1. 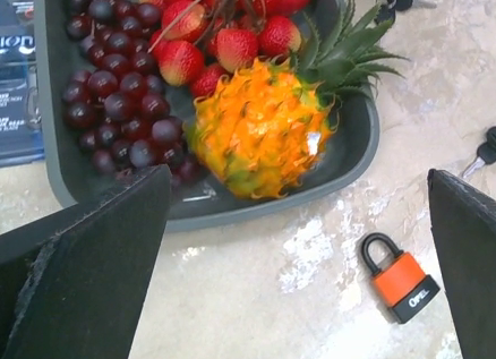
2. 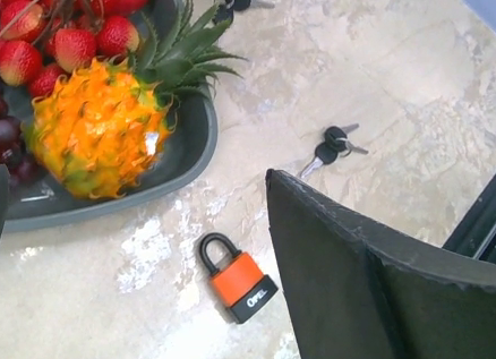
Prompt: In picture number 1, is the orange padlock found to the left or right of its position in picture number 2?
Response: right

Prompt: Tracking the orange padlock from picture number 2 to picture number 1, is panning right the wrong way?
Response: no

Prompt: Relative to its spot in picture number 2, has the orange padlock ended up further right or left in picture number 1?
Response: right

